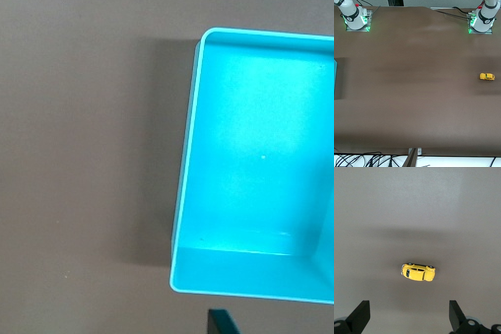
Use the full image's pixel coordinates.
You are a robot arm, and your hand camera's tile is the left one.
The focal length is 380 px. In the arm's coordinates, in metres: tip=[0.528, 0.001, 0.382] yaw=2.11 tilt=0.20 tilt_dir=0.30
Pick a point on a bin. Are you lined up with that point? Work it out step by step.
Bin: at (269, 157)
Spot straight below the gripper: (126, 136)
Error right in the image: about 0.201 m
Error up in the image: about -0.030 m
Image right, in the arm's axes = (cos(yaw), sin(yaw)) = (cos(2.11), sin(2.11)) = (-0.513, 0.858)
Image up, in the arm's axes = (-sin(yaw), cos(yaw)) = (-0.858, -0.513)
Move = error right * image right + error up * image up = 0.201 * (-0.513, 0.858) + (-0.030) * (-0.858, -0.513) = (-0.077, 0.188) m
New position = tip + move = (0.528, 0.001) + (-0.077, 0.188) = (0.451, 0.189) m
Distance to move = sqrt((-0.077)^2 + 0.188^2) = 0.203 m
Lined up (within 0.02 m)? 0.203 >= 0.02, so no
